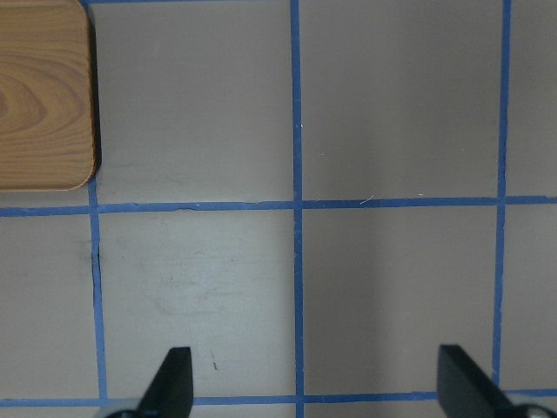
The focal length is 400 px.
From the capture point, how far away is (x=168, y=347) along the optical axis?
19.28 inches

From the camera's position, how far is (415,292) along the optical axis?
0.485m

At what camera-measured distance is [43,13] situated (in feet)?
1.496

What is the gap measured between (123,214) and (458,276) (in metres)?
0.407

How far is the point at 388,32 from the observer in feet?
1.513

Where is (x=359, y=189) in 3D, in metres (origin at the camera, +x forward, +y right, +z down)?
(0.475, 0.091, -0.022)

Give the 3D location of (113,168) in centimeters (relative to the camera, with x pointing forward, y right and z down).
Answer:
(47.3, -19.8, -4.7)

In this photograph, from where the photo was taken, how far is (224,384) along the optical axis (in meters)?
0.493

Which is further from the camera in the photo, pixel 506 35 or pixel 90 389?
pixel 90 389

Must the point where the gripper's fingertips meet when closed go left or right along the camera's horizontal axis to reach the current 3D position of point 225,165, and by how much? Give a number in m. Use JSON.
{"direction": "left", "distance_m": 0.078}

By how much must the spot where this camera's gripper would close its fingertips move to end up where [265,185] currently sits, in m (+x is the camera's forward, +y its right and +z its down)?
(0.315, -0.031, -0.086)

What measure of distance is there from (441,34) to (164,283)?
1.428ft

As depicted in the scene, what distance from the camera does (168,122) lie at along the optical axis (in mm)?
469

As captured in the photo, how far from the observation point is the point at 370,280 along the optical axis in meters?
0.484

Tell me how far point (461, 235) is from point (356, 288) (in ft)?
0.460

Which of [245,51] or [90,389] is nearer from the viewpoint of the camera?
[245,51]

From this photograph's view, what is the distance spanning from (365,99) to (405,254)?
7.44 inches

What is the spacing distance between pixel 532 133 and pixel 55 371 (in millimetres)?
640

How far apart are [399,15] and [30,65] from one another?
16.83 inches

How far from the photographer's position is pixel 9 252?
480 mm

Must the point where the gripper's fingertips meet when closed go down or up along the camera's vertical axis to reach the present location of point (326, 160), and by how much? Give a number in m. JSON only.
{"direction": "up", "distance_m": 0.114}

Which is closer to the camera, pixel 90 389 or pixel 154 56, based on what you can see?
pixel 154 56

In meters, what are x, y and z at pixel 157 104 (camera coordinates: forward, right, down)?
(0.467, -0.145, -0.121)

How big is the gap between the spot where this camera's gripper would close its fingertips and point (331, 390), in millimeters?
375

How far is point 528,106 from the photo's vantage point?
18.41 inches
